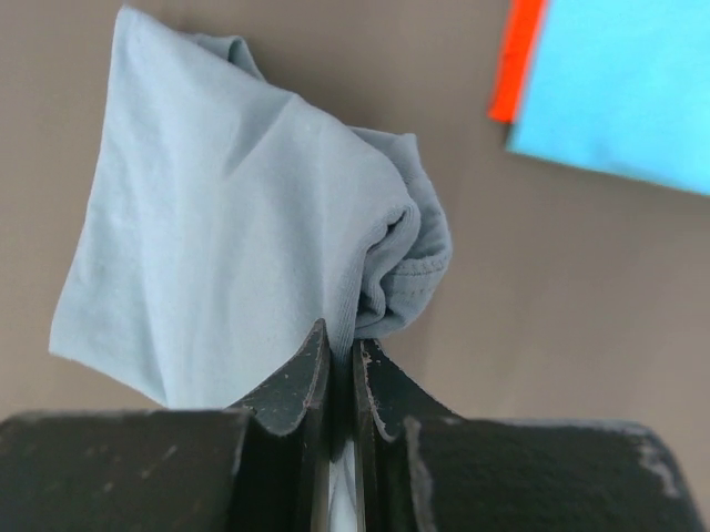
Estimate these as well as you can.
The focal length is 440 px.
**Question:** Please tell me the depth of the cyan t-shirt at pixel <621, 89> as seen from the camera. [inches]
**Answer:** Around 8.8 inches.

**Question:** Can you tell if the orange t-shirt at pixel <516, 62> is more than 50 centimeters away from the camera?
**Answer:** No.

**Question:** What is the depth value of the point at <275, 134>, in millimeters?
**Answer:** Around 193 millimeters.

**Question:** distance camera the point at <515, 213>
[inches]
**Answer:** Around 10.4 inches.

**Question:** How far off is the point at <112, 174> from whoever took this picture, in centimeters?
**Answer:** Around 26.3 centimeters.

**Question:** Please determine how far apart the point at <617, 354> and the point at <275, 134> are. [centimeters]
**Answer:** Around 24.5 centimeters.

